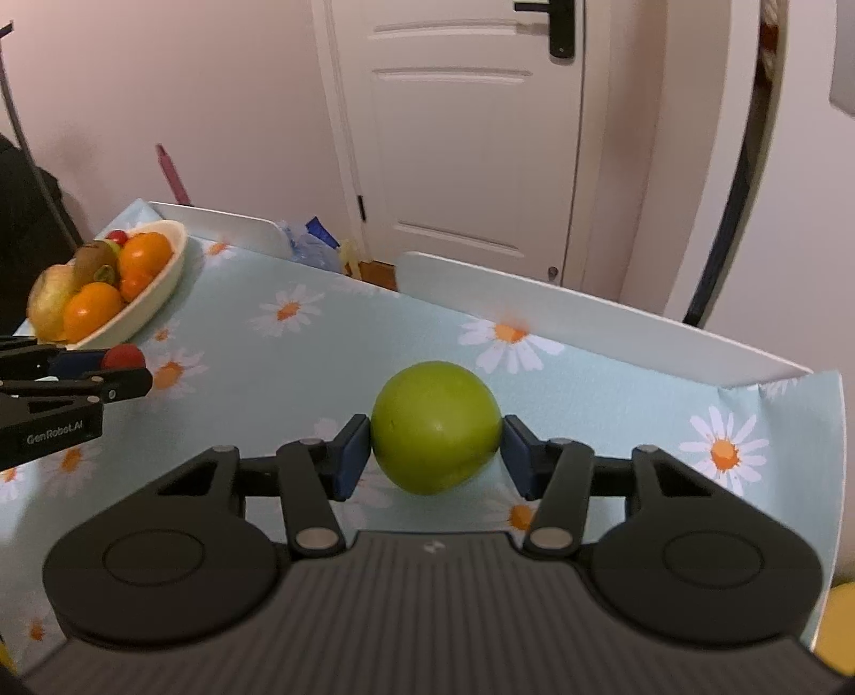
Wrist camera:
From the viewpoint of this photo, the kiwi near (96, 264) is 0.246 meters away.
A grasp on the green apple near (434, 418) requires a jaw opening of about 0.045 meters.
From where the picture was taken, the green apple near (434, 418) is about 0.123 meters away.
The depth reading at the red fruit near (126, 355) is 0.194 meters.
